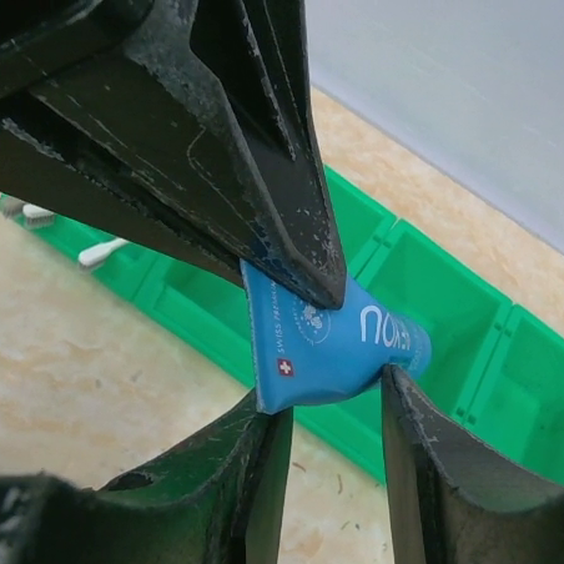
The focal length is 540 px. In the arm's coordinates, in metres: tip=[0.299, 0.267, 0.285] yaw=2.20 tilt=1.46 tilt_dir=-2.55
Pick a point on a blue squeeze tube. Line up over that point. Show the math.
Blue squeeze tube: at (322, 350)
Going straight down, the gripper lands at: (336, 377)
Gap right in the image ≈ -0.012 m
Gap up in the image ≈ -0.004 m
Image right, in the arm's axes = (cos(yaw), sin(yaw)) = (cos(2.20), sin(2.20)) = (-0.589, 0.808)
Image up, in the arm's axes = (-sin(yaw), cos(yaw)) = (-0.808, -0.589)
Move = gap right × image right + gap up × image up = -0.012 × (-0.589, 0.808) + (-0.004) × (-0.808, -0.589) = (0.010, -0.007) m
New position = tip + move = (0.299, 0.267) + (0.010, -0.007) = (0.309, 0.260) m
Distance to move = √(0.010² + (-0.007)²) = 0.012 m
Lined up already (within 0.02 m)? 0.012 < 0.02, so yes
